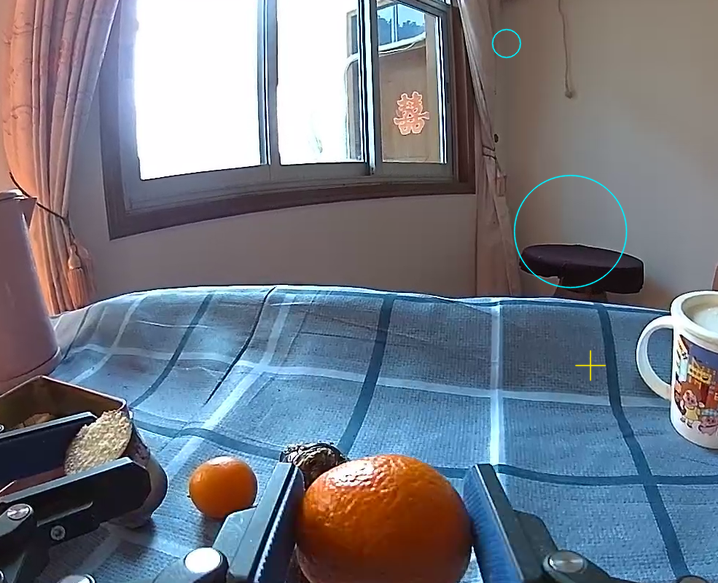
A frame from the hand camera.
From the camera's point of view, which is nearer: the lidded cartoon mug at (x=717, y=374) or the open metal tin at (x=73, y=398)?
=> the lidded cartoon mug
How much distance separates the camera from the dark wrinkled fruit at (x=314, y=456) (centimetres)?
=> 24.0 cm
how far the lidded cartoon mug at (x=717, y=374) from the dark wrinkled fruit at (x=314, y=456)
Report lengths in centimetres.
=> 27.2 cm
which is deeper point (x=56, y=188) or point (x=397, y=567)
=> point (x=56, y=188)
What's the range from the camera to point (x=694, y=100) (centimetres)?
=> 163.1 cm
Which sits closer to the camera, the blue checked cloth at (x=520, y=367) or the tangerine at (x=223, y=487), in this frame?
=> the tangerine
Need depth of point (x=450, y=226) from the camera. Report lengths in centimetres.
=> 226.9 cm
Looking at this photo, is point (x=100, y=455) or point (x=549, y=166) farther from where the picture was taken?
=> point (x=549, y=166)
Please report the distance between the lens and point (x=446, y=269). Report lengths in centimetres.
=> 229.2 cm
